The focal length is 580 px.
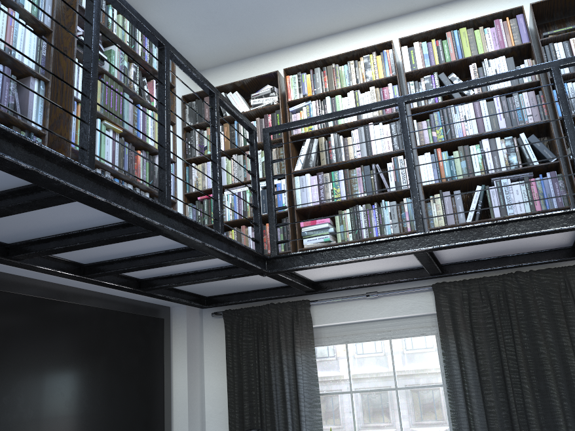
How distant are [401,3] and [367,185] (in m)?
1.50

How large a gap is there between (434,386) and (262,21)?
2966 millimetres

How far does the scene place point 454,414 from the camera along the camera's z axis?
3.65 metres

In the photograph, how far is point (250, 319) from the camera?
14.0 ft

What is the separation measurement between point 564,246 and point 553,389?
87 centimetres

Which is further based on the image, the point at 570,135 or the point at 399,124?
the point at 399,124

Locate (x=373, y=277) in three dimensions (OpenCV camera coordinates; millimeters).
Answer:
(600, 430, 4062)

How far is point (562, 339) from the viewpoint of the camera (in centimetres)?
349

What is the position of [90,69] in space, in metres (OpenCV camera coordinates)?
(-0.71, -0.53, 2.08)

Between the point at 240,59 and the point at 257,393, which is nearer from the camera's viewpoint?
the point at 257,393

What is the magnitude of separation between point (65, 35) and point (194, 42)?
1719 millimetres

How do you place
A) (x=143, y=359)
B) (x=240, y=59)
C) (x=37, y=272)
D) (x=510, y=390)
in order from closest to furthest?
(x=37, y=272), (x=510, y=390), (x=143, y=359), (x=240, y=59)

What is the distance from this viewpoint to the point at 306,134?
4.29m

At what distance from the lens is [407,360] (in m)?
4.04

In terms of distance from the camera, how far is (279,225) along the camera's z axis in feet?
11.3

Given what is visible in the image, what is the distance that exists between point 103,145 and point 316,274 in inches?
64.2

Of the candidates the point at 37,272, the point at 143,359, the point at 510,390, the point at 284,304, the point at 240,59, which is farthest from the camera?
the point at 240,59

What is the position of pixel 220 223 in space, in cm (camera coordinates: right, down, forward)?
(-34, 4, 290)

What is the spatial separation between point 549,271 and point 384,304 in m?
1.07

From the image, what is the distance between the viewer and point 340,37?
471 centimetres

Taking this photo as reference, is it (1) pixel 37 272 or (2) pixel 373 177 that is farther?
(2) pixel 373 177

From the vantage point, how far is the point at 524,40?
3.89 metres

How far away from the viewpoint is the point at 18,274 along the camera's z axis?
2.94 meters
